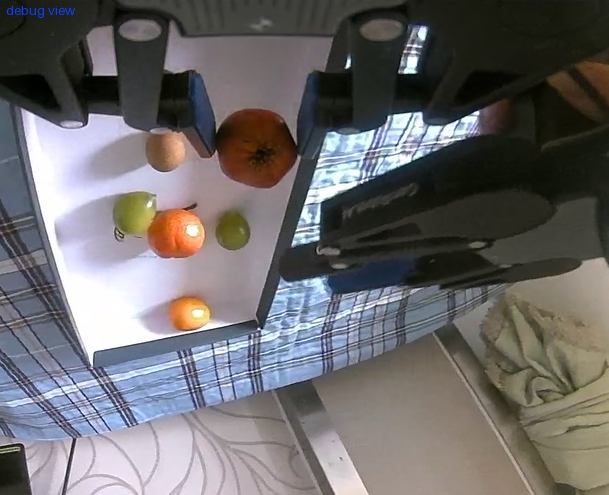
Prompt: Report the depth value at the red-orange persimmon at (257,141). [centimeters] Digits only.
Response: 12.8

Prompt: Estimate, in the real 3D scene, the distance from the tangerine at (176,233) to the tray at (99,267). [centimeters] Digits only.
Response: 8.2

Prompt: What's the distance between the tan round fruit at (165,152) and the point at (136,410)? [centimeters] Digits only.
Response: 41.0

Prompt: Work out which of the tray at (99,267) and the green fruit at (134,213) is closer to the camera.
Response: green fruit

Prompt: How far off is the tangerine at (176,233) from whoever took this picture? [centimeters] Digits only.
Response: 26.8

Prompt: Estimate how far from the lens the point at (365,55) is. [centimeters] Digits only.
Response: 6.4

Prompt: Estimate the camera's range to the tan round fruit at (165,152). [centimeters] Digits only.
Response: 22.5

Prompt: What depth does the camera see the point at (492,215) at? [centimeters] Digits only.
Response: 13.0

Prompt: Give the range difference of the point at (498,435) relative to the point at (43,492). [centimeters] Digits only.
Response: 16.3

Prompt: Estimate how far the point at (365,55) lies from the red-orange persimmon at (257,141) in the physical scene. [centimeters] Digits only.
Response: 6.9

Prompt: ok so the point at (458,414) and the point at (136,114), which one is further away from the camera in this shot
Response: point at (458,414)

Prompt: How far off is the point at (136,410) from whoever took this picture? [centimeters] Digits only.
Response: 49.1

